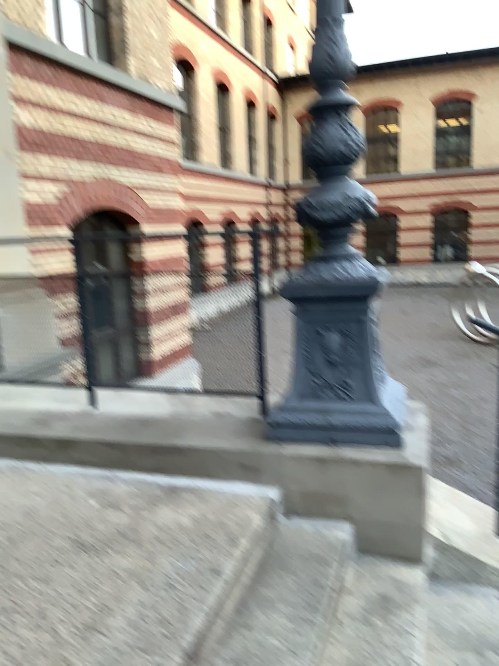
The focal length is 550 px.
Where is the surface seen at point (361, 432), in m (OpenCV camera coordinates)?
(0.50, 0.45, 2.49)

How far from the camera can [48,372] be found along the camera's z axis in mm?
3376

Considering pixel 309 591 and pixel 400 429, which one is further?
pixel 400 429

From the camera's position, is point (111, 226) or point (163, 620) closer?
point (163, 620)

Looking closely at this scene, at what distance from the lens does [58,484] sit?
103 inches

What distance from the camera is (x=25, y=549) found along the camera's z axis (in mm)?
2097

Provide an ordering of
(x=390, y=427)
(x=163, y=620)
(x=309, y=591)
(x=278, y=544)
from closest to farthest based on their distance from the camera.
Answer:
(x=163, y=620) → (x=309, y=591) → (x=278, y=544) → (x=390, y=427)

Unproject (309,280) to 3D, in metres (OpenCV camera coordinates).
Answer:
(0.27, -0.24, 2.52)

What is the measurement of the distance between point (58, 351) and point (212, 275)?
3.66 feet

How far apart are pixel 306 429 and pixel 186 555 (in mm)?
825

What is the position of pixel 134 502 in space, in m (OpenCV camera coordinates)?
(-0.50, 0.74, 2.41)

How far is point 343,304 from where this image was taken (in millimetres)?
2546

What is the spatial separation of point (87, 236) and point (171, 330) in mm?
708

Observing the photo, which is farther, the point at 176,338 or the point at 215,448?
the point at 176,338

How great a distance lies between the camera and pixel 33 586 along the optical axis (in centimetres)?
188

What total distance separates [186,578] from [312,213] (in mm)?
1583

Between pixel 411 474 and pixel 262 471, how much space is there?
66 centimetres

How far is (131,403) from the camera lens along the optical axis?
3.22m

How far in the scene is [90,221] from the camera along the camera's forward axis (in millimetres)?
3074

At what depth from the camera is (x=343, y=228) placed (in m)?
2.53

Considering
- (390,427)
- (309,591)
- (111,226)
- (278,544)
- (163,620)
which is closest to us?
(163,620)

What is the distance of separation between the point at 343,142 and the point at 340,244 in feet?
1.48

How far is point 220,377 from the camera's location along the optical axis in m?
3.06
